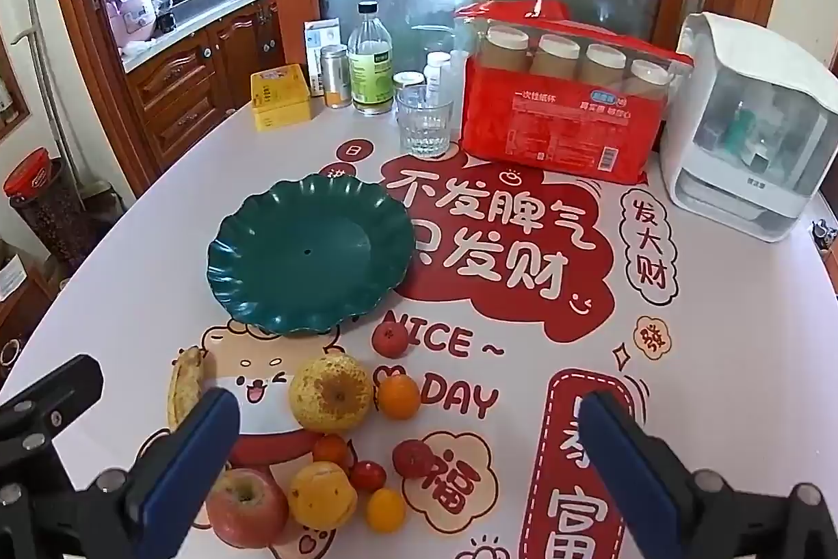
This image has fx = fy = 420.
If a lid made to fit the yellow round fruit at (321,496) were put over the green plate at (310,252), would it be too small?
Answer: yes
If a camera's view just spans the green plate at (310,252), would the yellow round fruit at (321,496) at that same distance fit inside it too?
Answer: yes
